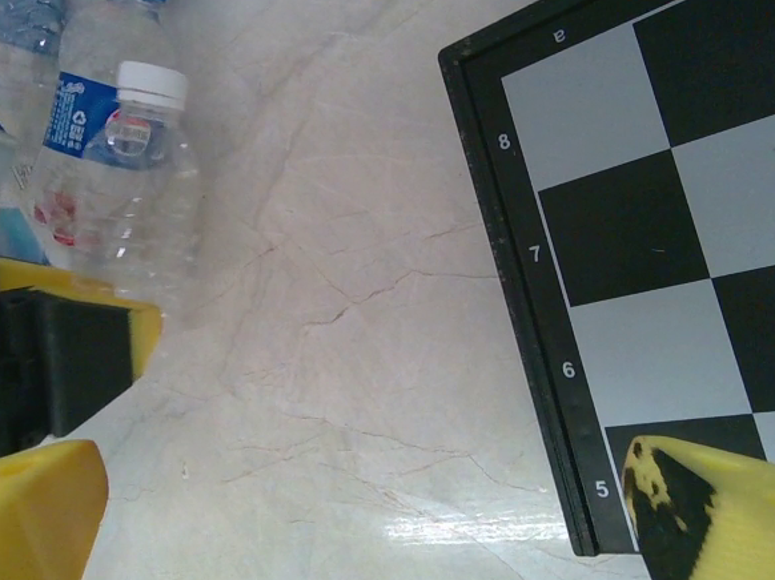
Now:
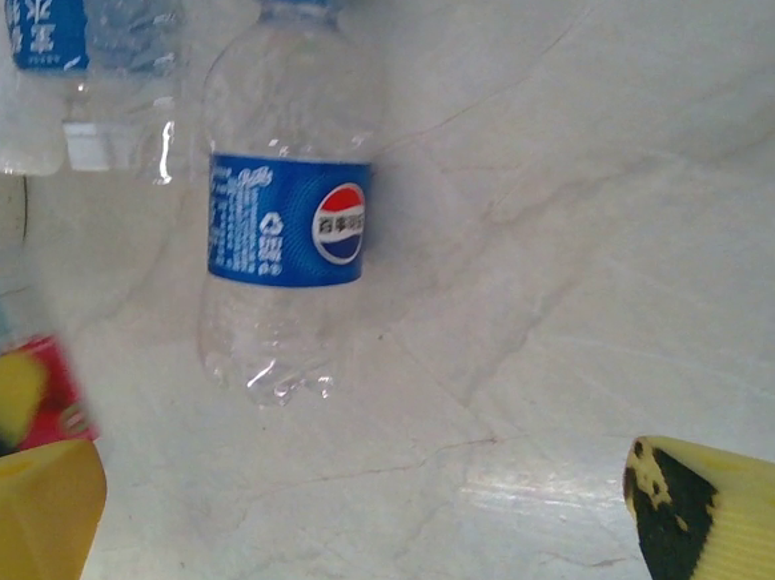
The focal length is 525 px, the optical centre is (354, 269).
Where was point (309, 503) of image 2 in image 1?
[161, 355]
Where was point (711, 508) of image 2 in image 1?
on the gripper
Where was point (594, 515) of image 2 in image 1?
[330, 281]
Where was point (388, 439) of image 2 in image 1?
[211, 275]
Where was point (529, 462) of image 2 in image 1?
[292, 257]
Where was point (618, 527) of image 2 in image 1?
[343, 284]
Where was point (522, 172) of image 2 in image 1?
[274, 60]
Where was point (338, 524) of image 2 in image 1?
[181, 365]
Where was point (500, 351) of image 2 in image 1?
[271, 182]
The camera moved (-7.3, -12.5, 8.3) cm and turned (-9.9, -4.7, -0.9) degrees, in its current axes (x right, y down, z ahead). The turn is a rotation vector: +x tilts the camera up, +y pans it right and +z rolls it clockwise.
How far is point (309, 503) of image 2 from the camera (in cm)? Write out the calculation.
Same point in image 1: (161, 355)
Lens distortion: small
Without the rotation = (161, 355) rotated by (9.9, 4.7, 0.9) degrees = (210, 260)
Shift in y = 260 - 503 = -243 px
Pixels from centre = 260 - 269 = -9 px
Depth = (focal length * move down - pixels from centre * move ahead) / shift = (525 * (-12.5) - (-9) * 8.3) / (-243) = (-6562.5 - (-74.7)) / (-243) = -6487.8 / (-243) = 26.7 cm
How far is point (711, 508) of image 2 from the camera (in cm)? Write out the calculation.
Same point in image 1: it moves with the camera, so can't triangulate
Depth ≈ 7.2 cm
